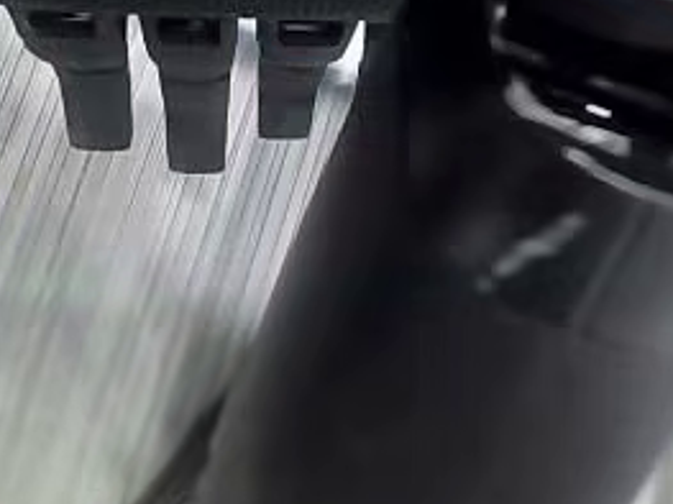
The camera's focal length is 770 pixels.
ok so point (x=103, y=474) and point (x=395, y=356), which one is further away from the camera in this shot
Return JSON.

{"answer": "point (x=103, y=474)"}

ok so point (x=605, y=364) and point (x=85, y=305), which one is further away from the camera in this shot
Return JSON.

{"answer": "point (x=85, y=305)"}

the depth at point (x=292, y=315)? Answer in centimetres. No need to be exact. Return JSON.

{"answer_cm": 8}

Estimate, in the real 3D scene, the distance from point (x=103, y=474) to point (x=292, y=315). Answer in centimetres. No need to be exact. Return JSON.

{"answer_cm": 59}

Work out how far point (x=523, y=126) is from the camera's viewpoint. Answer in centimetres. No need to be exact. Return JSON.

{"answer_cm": 6}

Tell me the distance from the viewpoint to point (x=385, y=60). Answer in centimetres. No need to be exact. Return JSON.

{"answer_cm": 7}

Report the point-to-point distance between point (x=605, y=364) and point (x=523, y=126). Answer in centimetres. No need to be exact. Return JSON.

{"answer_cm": 2}

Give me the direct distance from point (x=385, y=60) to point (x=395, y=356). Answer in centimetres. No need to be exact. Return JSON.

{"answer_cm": 3}

